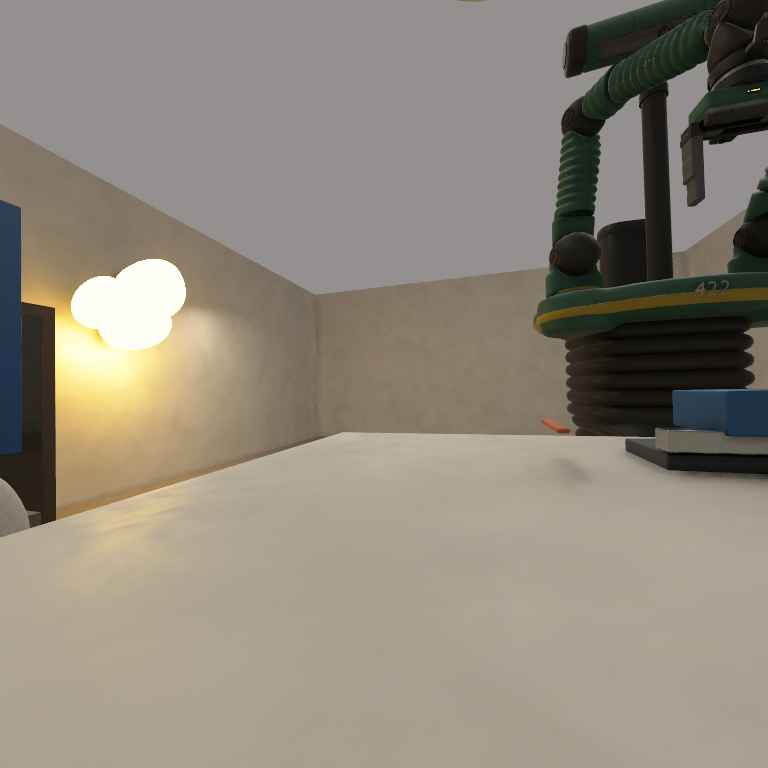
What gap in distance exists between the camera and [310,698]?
79 mm

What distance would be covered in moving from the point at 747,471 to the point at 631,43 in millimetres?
1067

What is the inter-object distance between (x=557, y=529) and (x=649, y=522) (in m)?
0.051

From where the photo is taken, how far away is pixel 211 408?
4.452 metres

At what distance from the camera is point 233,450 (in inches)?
189.53

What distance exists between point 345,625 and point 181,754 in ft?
0.150

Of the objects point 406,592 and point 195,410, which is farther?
point 195,410

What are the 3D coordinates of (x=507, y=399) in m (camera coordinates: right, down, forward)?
(2.239, 0.281, 6.102)

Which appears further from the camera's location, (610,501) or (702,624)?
(610,501)

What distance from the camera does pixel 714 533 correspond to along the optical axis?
0.160m

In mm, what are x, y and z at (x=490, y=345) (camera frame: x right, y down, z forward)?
(1962, -709, 6199)

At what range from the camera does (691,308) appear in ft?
2.265

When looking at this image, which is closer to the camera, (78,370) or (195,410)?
(78,370)

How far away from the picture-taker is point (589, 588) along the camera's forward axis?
0.390 ft

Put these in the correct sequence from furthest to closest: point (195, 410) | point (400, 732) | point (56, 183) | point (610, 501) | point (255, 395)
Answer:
point (255, 395), point (195, 410), point (56, 183), point (610, 501), point (400, 732)

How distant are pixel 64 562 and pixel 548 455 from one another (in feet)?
1.215

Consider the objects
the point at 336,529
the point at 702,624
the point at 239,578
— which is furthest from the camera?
the point at 336,529

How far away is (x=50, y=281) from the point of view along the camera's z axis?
111.72 inches

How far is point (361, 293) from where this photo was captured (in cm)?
695.8

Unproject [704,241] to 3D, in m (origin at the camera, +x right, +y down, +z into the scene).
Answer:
(4.628, -2.057, 4.859)

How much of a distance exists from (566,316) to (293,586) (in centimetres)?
83.6

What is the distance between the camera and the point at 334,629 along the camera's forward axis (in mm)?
101

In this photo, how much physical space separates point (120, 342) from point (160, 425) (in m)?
1.118
